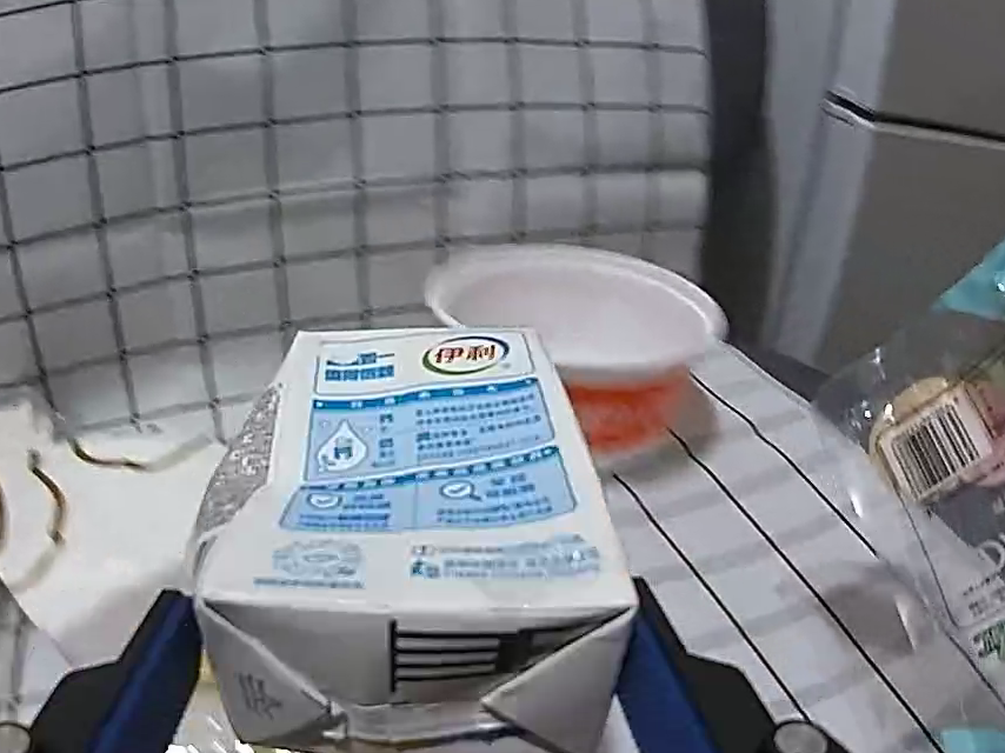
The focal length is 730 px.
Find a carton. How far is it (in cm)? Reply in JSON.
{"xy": [413, 581], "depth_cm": 10.4}
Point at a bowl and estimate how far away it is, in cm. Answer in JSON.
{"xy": [623, 326], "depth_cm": 39.6}
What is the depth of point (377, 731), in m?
0.108
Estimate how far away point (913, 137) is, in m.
0.437
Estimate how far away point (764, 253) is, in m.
0.583
